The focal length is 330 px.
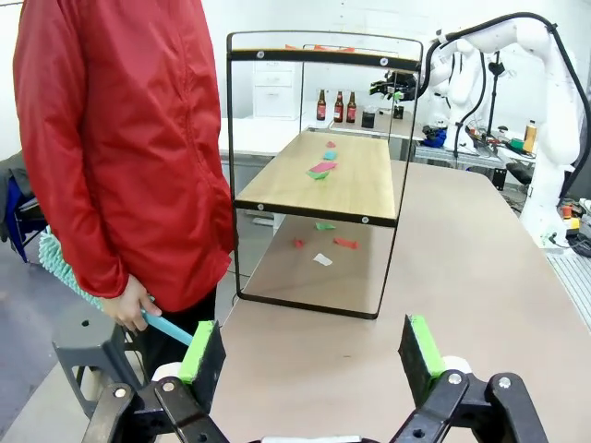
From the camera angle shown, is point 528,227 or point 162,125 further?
point 528,227

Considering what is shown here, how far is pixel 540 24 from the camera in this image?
0.614 metres

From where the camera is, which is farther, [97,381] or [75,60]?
[97,381]

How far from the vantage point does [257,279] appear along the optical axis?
0.533 meters

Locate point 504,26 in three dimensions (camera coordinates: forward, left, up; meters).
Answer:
(0.697, -0.574, 0.569)

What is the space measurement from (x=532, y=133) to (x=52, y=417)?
10.558ft

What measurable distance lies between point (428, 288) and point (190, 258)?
43.7 cm

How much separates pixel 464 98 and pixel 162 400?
2204 millimetres

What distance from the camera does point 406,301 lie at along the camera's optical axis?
1.625 feet

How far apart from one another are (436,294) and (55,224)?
62.2 cm

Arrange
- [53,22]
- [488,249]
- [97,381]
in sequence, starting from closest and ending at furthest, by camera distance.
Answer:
[53,22] → [488,249] → [97,381]

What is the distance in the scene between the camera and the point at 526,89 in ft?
9.892

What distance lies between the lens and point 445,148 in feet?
6.566

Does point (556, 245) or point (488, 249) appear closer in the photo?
point (488, 249)

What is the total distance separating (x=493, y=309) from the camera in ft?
1.549

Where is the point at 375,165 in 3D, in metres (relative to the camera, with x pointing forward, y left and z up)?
(0.547, -0.124, 0.104)

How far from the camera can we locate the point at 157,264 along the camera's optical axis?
0.572 m

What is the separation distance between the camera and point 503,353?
15.33 inches

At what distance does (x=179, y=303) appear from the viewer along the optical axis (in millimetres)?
639

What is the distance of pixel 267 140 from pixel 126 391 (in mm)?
1266

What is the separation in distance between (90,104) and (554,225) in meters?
1.252

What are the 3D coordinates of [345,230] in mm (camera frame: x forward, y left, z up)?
(685, -92, -5)

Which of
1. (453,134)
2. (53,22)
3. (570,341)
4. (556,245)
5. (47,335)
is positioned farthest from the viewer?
(453,134)
